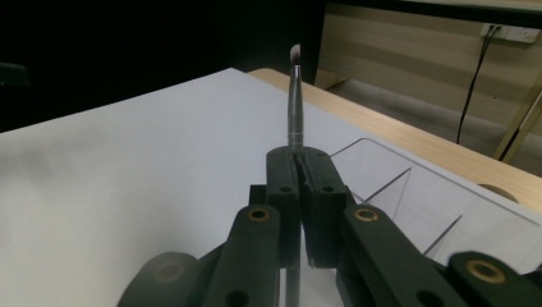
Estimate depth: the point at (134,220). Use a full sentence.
The distance from the camera to the point at (134,220) is 29.3 centimetres.
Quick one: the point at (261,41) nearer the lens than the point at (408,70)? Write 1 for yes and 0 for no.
1
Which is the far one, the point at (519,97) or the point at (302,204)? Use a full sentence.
Between the point at (519,97) and the point at (302,204), the more distant from the lens is the point at (519,97).
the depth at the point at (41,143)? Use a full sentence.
In camera coordinates, the point at (41,143) has a depth of 41.5 centimetres.
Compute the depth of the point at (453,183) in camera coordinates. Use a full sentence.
The point at (453,183) lies at roughly 18.2 centimetres from the camera.
